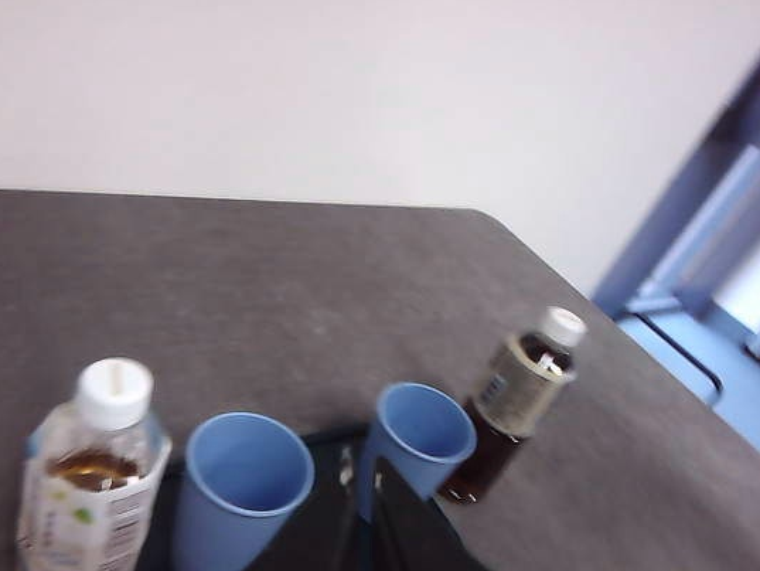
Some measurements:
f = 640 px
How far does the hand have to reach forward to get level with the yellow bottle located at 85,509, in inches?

5.9

